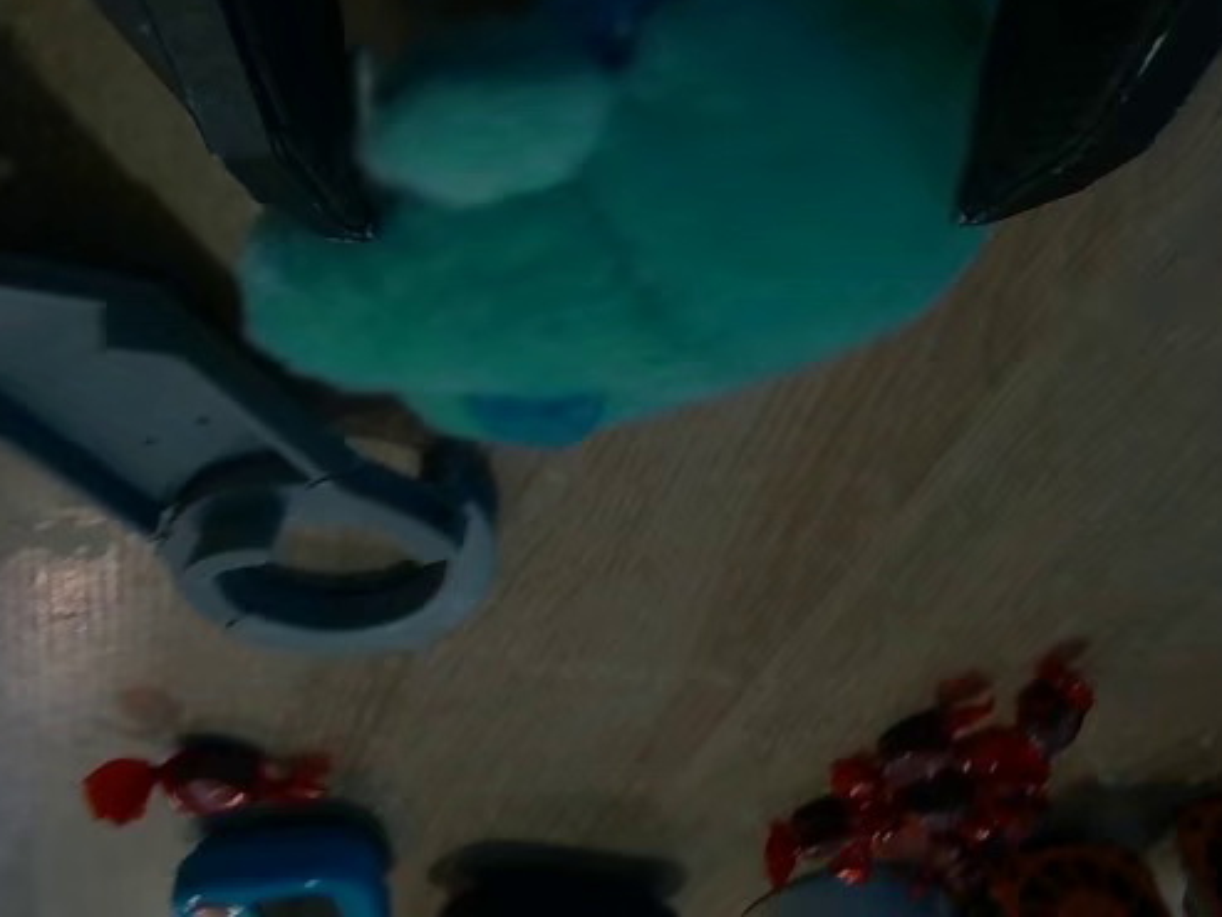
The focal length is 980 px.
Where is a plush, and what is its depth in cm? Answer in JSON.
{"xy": [672, 184], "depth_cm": 10.8}
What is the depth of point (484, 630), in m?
0.241
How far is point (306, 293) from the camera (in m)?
0.118
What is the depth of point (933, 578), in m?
0.242
